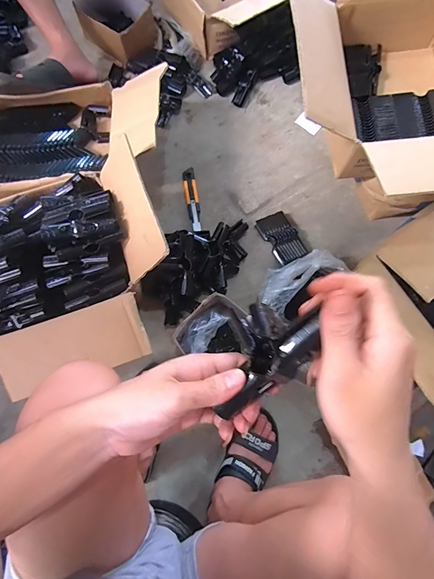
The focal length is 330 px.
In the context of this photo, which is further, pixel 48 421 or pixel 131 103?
pixel 131 103

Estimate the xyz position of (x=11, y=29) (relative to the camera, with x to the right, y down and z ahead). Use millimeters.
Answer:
(-597, -754, 946)

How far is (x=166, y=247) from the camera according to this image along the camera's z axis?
581mm

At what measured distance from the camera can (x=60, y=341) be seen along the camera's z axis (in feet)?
2.095

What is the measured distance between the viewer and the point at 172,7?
36.15 inches

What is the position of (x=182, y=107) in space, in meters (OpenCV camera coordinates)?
(-0.096, -0.511, 0.914)

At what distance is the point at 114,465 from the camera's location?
34.7 centimetres

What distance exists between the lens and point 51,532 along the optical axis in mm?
367

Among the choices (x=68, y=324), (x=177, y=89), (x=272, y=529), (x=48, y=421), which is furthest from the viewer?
(x=177, y=89)

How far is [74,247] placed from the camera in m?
0.622

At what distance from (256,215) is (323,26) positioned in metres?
0.390

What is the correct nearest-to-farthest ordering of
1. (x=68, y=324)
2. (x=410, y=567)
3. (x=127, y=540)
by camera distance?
(x=410, y=567), (x=127, y=540), (x=68, y=324)

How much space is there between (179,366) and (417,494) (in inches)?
7.60

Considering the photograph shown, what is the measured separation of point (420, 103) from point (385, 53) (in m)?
0.157

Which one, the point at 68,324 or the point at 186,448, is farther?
the point at 186,448

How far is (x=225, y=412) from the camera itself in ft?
0.948

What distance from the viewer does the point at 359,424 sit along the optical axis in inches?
8.84

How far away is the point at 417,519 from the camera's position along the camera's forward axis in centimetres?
22.0

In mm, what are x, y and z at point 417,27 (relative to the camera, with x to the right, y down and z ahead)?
(439, -572, 710)

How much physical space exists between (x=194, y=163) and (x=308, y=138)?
1.048 feet

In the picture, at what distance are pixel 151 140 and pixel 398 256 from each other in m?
0.566

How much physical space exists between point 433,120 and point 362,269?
0.375 metres
